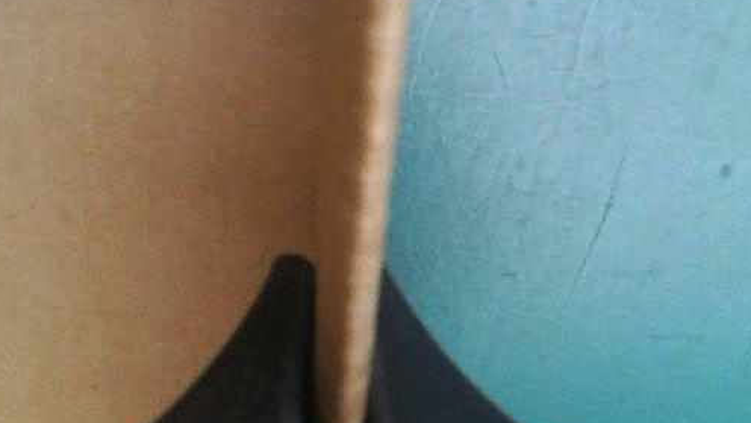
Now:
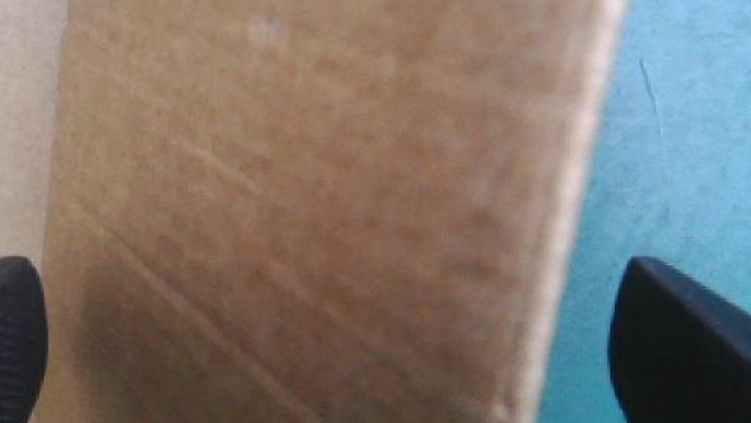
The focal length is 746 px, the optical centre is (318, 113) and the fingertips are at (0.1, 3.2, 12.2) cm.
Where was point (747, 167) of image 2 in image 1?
[572, 125]
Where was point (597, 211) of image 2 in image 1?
[473, 161]
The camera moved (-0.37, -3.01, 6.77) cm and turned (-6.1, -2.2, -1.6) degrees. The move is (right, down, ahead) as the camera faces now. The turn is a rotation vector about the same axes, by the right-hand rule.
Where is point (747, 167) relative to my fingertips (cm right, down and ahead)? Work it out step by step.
Match in image 1: (572, 125)
Lens distortion: small
Without the rotation = (572, 125) rotated by (6.1, 2.2, 1.6) degrees = (606, 53)
Shift in x = 606 - 747 = -141 px
Pixels from centre = 606 - 318 = 288 px
Depth = (focal length * move right - pixels from centre * move ahead) / shift = (746 * (-0.37) - 288 * 6.77) / (-141) = (-276.02 - 1949.76) / (-141) = -2225.78 / (-141) = 15.8 cm
Right of the camera = (x - centre x) * depth / focal length = (747 - 318) * 15.8 / 746 = 9.1 cm
Down from the camera = (y - centre y) * depth / focal length = (167 - 113) * 15.8 / 746 = 1.1 cm
Offset = (right, down, depth) - fingertips = (9.1, 1.1, 15.8) - (0.1, 3.2, 12.2) = (9.0, -2.1, 3.6) cm
Is that point where the fingertips would close? no
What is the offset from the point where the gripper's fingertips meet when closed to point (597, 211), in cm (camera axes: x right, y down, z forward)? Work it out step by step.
Match in image 1: (473, 161)
Lens distortion: small
Without the rotation = (473, 161) rotated by (6.1, 2.2, 1.6) degrees = (503, 86)
Shift in y = 86 - 211 = -125 px
Pixels from centre = 86 - 113 = -27 px
Depth = (focal length * move down - pixels from centre * move ahead) / shift = (746 * (-3.01) - (-27) * 6.77) / (-125) = (-2245.46 - (-182.79)) / (-125) = -2062.67 / (-125) = 16.5 cm
Right of the camera = (x - centre x) * depth / focal length = (597 - 318) * 16.5 / 746 = 6.2 cm
Down from the camera = (y - centre y) * depth / focal length = (211 - 113) * 16.5 / 746 = 2.2 cm
Offset = (right, down, depth) - fingertips = (6.2, 2.2, 16.5) - (0.1, 3.2, 12.2) = (6.1, -1.0, 4.3) cm
Is that point where the fingertips would close? no
